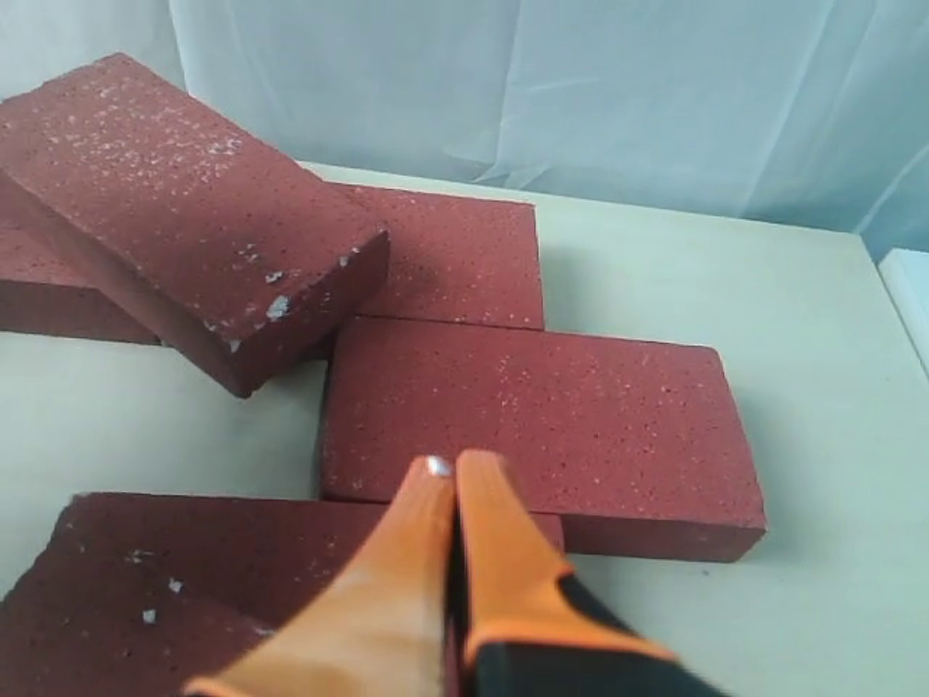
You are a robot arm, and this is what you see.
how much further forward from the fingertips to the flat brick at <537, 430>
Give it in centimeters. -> 25.0 cm.
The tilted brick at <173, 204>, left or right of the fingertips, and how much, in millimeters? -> 157 mm left.
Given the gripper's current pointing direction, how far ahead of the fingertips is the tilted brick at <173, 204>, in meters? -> 0.298 m.
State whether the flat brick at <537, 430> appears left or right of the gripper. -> Right.
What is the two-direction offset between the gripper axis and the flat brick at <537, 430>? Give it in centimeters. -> 4.5 cm right, 12.6 cm down.
